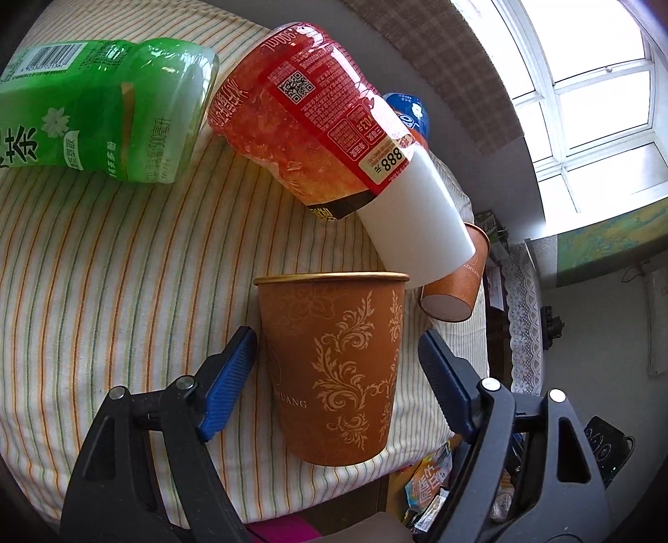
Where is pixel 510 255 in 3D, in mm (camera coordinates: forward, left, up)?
(961, -788, 42)

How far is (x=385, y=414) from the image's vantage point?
3.78 inches

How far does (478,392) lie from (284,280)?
0.077 meters

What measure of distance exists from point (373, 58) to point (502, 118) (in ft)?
0.944

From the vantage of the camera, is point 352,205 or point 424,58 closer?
point 352,205

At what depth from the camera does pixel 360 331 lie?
87mm

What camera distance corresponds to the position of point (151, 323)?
8.9 centimetres

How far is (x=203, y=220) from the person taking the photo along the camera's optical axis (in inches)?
4.59

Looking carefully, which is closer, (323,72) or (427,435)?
(323,72)

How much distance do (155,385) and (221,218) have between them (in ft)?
0.291

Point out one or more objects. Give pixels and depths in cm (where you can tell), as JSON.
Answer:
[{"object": "green tea bottle", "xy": [96, 109]}, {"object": "red bottle", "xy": [301, 113], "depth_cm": 9.4}, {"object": "orange paper cup", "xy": [334, 368], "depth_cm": 8.6}]

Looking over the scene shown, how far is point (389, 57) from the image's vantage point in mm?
297

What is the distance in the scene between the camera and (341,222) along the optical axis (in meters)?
0.187

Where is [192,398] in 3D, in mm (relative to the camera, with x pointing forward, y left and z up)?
(64, 45, -42)

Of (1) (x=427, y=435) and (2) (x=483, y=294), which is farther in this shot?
(2) (x=483, y=294)

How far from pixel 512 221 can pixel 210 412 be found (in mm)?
1004

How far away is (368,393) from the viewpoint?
0.089 metres

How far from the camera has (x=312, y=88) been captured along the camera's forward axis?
0.089 m
